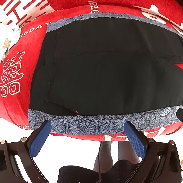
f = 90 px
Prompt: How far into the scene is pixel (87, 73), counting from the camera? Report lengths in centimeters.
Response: approx. 17.6 centimeters

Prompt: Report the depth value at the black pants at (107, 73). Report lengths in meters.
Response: approx. 0.169 meters

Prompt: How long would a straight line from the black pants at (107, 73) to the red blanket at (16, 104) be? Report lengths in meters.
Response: approx. 0.307 meters

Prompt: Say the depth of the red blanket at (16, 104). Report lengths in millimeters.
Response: approx. 213 millimeters

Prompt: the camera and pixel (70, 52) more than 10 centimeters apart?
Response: yes

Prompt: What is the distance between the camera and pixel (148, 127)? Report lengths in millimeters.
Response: approx. 162 millimeters

